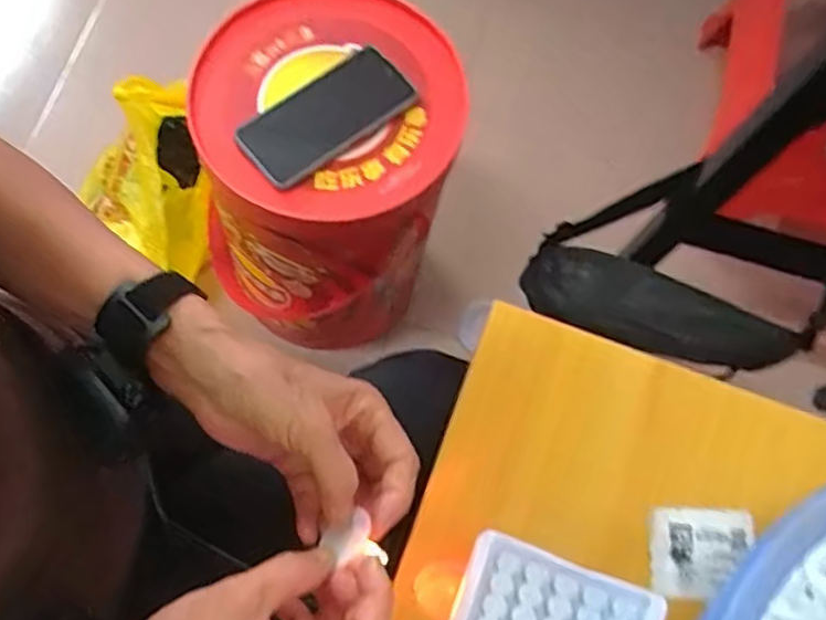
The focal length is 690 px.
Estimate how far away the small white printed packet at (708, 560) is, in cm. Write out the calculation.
Edge pixels: (648, 540), (754, 540)
Actual span parallel to the image plane ≈ 5.8 cm
Span in the image = 754 − 648 = 106 px
Depth = focal length × actual span / span in the image = 690 × 5.8 / 106 = 37.8 cm
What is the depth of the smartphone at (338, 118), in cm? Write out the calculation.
Edge pixels: (252, 165), (397, 69)
Actual span parallel to the image plane ≈ 15.7 cm
Span in the image = √((397 − 252)² + (165 − 69)²) = 174 px
Depth = focal length × actual span / span in the image = 690 × 15.7 / 174 = 62.3 cm
